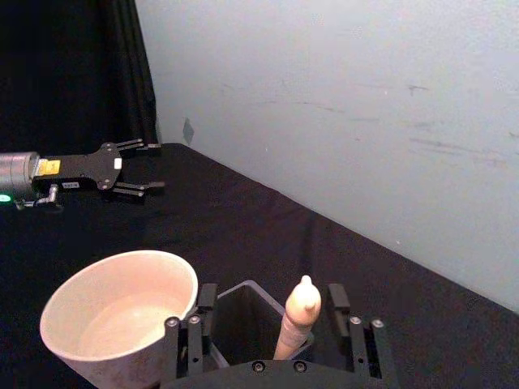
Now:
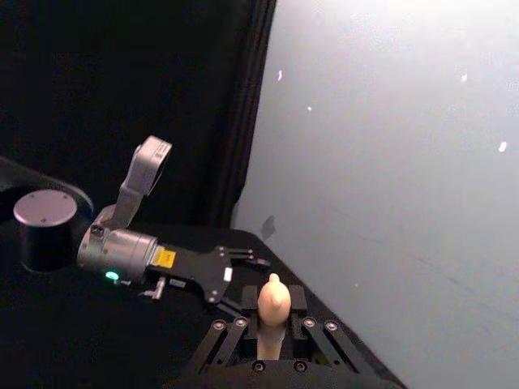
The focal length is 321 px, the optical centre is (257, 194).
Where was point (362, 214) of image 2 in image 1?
[252, 81]
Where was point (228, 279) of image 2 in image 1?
[118, 167]
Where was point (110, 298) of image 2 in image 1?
[37, 232]
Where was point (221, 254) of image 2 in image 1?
[109, 149]
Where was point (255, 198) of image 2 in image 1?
[169, 108]
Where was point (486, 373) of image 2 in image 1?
[366, 175]
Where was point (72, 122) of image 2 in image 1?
out of view
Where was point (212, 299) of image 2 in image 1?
[105, 186]
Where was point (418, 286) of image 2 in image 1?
[308, 127]
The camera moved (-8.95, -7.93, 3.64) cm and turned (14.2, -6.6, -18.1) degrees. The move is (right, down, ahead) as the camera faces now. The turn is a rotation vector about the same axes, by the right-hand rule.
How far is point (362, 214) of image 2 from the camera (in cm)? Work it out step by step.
In image 1: (252, 81)
Lens distortion: small
Without the rotation = (252, 81) rotated by (-14.2, 6.6, 18.1) degrees = (310, 172)
Parallax in x = 310 − 362 = -52 px
Pixels from centre = 310 − 257 = 53 px
Depth = (focal length × move right − pixels from centre × move ahead) ÷ parallax = (321 × (-8.95) − 53 × 3.64) ÷ (-52) = (-2872.95 − 192.92) ÷ (-52) = -3065.87 ÷ (-52) = 59.0 cm
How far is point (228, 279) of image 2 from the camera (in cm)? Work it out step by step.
In image 1: (118, 167)
Lens distortion: small
Without the rotation = (118, 167) rotated by (-14.2, 6.6, 18.1) degrees = (162, 211)
Parallax in y = 211 − 279 = -68 px
Pixels from centre = 211 − 194 = 17 px
Depth = (focal length × move down − pixels from centre × move ahead) ÷ parallax = (321 × (-7.93) − 17 × 3.64) ÷ (-68) = (-2545.53 − 61.88) ÷ (-68) = -2607.41 ÷ (-68) = 38.3 cm
